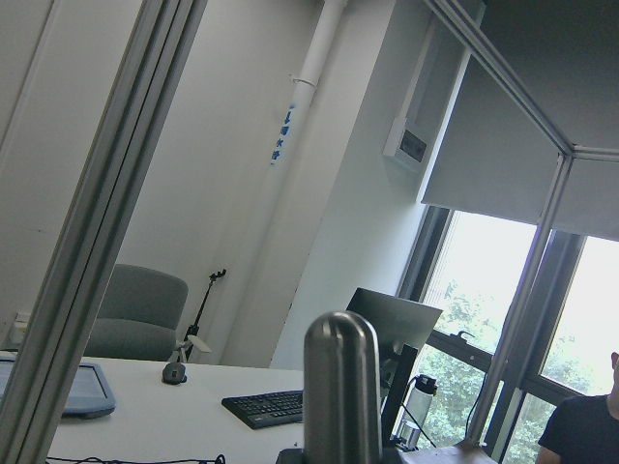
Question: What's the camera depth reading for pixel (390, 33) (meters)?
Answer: 2.48m

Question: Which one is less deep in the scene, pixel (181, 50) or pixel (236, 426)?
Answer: pixel (181, 50)

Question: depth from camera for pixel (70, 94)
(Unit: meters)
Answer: 2.15m

